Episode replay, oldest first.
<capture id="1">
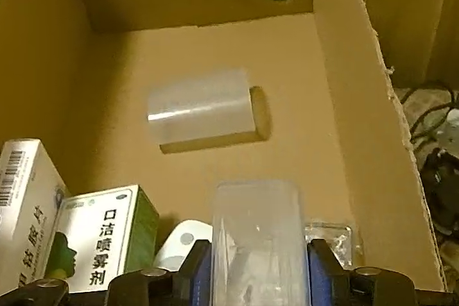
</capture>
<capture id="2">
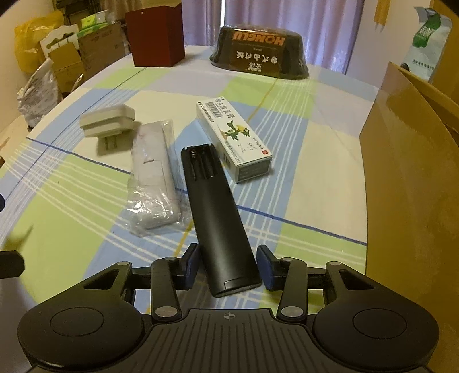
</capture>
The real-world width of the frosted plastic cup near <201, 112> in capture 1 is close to 4.4 cm.
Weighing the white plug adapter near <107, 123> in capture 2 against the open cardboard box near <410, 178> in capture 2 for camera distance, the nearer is the open cardboard box.
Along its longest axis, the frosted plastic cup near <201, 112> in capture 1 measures 7.1 cm.
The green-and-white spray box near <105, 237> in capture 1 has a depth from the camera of 24.6 cm.
